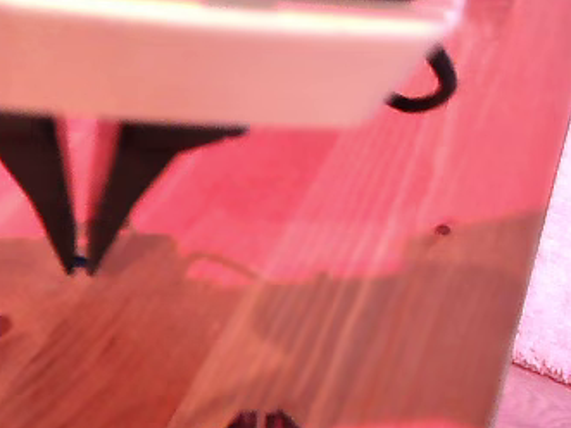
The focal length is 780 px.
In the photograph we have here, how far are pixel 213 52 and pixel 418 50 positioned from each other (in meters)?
0.026

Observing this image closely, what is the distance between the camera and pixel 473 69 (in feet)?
1.246

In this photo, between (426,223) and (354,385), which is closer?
(354,385)

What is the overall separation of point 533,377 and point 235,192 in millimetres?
888

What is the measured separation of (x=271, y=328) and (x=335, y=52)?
0.526ft

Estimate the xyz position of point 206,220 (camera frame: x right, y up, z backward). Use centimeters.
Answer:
(-2.9, -0.2, -27.9)

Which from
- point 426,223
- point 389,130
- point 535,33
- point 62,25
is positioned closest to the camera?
point 62,25

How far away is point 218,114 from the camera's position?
0.348 ft

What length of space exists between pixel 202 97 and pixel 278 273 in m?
0.168

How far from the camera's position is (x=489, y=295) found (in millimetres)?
274

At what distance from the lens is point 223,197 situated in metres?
0.289

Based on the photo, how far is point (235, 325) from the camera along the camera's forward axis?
0.809 feet

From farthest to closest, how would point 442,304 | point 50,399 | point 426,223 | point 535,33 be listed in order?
point 535,33
point 426,223
point 442,304
point 50,399

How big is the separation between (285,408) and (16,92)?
0.153 m

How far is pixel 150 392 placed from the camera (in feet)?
0.733

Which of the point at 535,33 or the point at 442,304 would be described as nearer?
the point at 442,304

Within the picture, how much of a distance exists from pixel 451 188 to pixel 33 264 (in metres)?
0.162

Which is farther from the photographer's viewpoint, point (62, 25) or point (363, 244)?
point (363, 244)

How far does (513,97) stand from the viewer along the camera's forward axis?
0.367 m

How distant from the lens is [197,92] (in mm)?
101

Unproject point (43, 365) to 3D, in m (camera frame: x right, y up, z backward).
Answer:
(-0.071, -0.044, -0.224)

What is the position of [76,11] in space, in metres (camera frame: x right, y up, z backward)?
(-0.023, 0.022, -0.087)

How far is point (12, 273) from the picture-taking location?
9.72 inches
